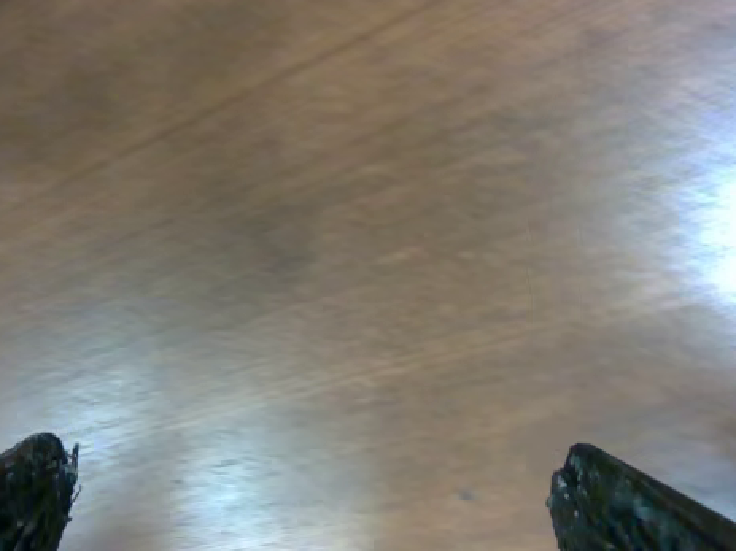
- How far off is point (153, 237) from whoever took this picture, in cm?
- around 17.4 centimetres
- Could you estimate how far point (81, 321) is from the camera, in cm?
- around 19.0 centimetres
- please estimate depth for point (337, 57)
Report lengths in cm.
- around 14.8 centimetres
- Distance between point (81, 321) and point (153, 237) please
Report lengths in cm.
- around 5.0 centimetres
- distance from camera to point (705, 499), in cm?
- around 19.0 centimetres
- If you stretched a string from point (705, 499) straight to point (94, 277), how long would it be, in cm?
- around 23.2 centimetres
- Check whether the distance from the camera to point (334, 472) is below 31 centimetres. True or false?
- true
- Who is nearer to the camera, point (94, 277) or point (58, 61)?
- point (58, 61)
